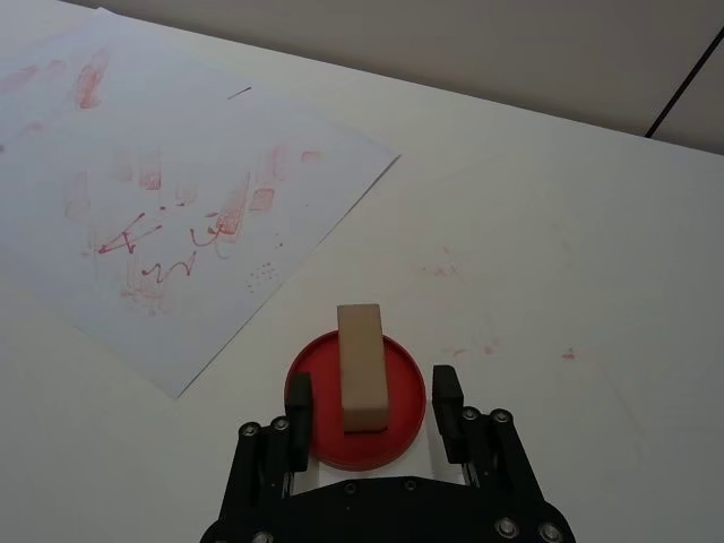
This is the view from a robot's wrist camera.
Prompt: what depth is the spot at pixel 434,91 at
a) 0.16 m
b) 0.24 m
c) 0.54 m
d) 0.36 m
Response: d

Prompt: What's the range from the camera to the spot at pixel 536,84?
a) 0.52 m
b) 0.36 m
Response: b

Prompt: When you look at this picture and think about how far things are from the camera, which would you say is nearer, the spot at pixel 482,335 or the spot at pixel 559,35?
a) the spot at pixel 482,335
b) the spot at pixel 559,35
Response: a

Prompt: Does the gap between the lens and the spot at pixel 100,225 exceed 0.4 m?
a) No
b) Yes
Response: a

